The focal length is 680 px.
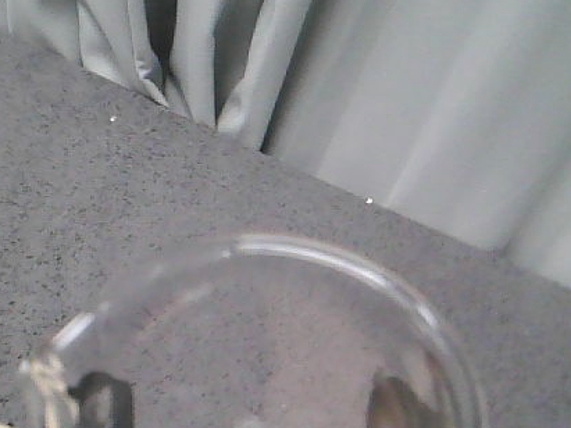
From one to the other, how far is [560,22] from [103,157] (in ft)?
1.050

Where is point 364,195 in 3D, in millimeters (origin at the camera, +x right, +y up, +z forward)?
(66, 16, 575)

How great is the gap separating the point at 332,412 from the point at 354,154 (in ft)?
1.586

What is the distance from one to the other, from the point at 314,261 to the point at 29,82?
481 millimetres

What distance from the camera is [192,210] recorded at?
18.80 inches

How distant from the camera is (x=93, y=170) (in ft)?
1.564

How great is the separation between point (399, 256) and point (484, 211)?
0.083 meters

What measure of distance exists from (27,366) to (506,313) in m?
0.340

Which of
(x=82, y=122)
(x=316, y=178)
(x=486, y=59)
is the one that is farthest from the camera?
(x=316, y=178)

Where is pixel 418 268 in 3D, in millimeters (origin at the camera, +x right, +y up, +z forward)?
(99, -41, 511)

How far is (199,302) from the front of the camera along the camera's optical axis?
103mm

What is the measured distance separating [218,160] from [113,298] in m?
0.443

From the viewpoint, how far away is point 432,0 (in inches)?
19.50

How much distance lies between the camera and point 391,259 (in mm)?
509

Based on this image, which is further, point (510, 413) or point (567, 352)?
point (567, 352)

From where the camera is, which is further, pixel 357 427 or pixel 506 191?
pixel 506 191

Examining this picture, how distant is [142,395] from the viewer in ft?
0.305

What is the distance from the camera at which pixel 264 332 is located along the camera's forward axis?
0.105 meters

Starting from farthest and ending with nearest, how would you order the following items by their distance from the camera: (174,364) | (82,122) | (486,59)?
1. (82,122)
2. (486,59)
3. (174,364)

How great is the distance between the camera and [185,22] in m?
0.511

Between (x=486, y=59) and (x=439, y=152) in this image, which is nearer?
(x=486, y=59)

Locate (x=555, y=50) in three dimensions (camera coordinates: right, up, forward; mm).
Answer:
(177, 107, 464)

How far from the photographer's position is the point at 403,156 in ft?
1.788
